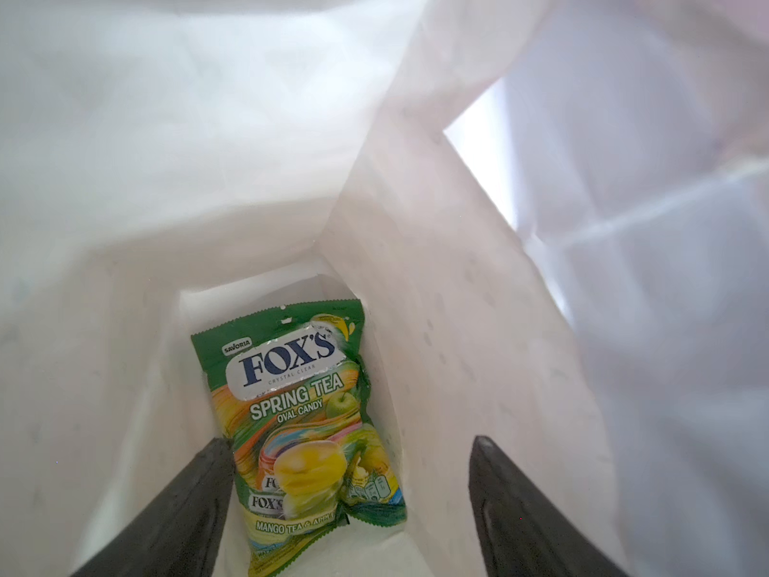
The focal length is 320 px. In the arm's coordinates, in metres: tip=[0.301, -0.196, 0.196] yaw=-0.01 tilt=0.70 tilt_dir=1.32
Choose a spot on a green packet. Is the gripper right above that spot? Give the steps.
Green packet: pixel (289, 385)
Where the gripper would land: (304, 391)
Offset right in the image ≈ -0.011 m
Offset up in the image ≈ 0.004 m
Image right, in the arm's axes = (cos(yaw), sin(yaw)) = (cos(-0.01), sin(-0.01)) = (1.000, -0.010)
Image up, in the arm's axes = (-sin(yaw), cos(yaw)) = (0.010, 1.000)
Move = offset right * image right + offset up * image up = -0.011 * (1.000, -0.010) + 0.004 * (0.010, 1.000) = (-0.011, 0.004) m
New position = tip + move = (0.301, -0.196) + (-0.011, 0.004) = (0.290, -0.192) m
Length of the move = sqrt((-0.011)^2 + 0.004^2) = 0.012 m
Lined up (within 0.02 m)? 0.012 < 0.02, so yes
